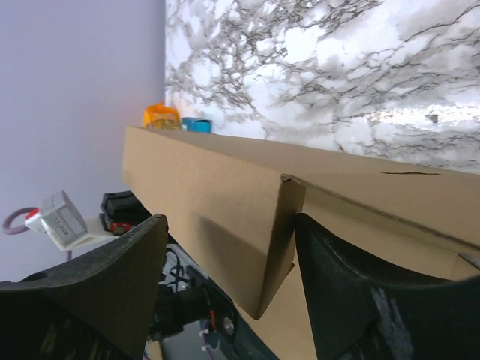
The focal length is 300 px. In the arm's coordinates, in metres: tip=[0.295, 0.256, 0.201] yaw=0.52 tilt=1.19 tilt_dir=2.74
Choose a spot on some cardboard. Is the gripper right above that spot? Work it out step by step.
Cardboard: at (229, 193)
Going straight down, the gripper lands at: (229, 220)
Error right in the image ≈ 0.004 m
Error up in the image ≈ 0.014 m
Image right, in the arm's axes = (cos(yaw), sin(yaw)) = (cos(0.52), sin(0.52)) = (0.868, 0.497)
Image up, in the arm's axes = (-sin(yaw), cos(yaw)) = (-0.497, 0.868)
Move = error right * image right + error up * image up = 0.004 * (0.868, 0.497) + 0.014 * (-0.497, 0.868) = (-0.003, 0.014) m
Goal = tip + move = (0.295, 0.256) + (-0.003, 0.014) = (0.292, 0.270) m
Distance to move = sqrt((-0.003)^2 + 0.014^2) = 0.014 m
Lined up (within 0.02 m)? 0.014 < 0.02, so yes
